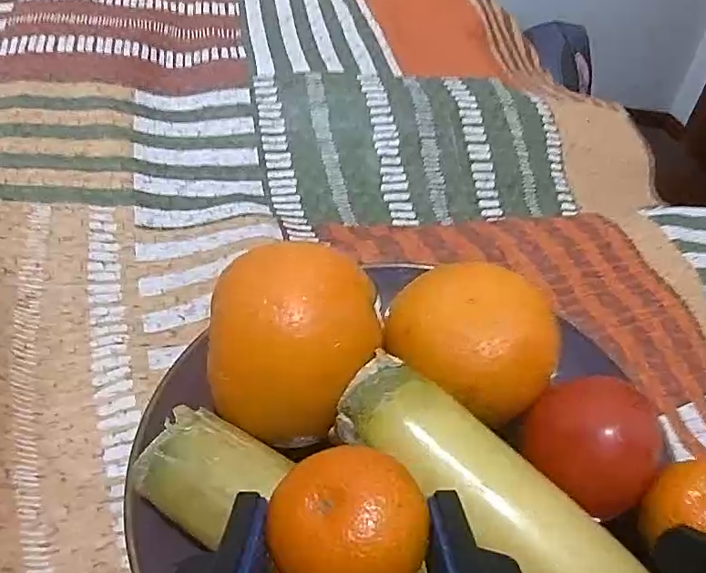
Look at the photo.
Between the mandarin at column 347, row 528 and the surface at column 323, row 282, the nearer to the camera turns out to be the mandarin at column 347, row 528.
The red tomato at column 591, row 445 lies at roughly 152 mm from the camera.
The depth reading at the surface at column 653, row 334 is 247 mm.
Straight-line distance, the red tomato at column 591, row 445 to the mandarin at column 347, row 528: 91 mm.
